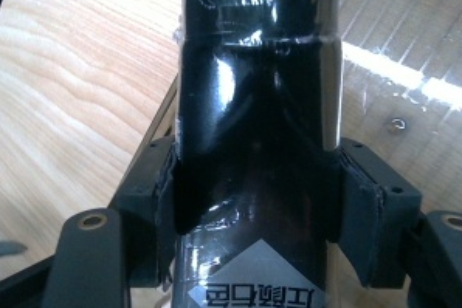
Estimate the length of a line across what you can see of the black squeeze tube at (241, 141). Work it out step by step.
Physical span ~ 3.9 cm
Opposite edges: (177, 140), (337, 144)
Span in the image = sqrt((337 - 177)**2 + (144 - 140)**2) = 160 px
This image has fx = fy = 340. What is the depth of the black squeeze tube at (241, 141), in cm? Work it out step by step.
Distance from the camera = focal length * physical span / span in the image = 340 * 3.9 / 160 = 8.3 cm
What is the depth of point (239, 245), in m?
0.079
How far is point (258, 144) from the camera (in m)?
0.078
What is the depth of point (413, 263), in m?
0.070
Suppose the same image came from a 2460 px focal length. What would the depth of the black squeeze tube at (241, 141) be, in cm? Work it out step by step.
Distance from the camera = focal length * physical span / span in the image = 2460 * 3.9 / 160 = 60.0 cm
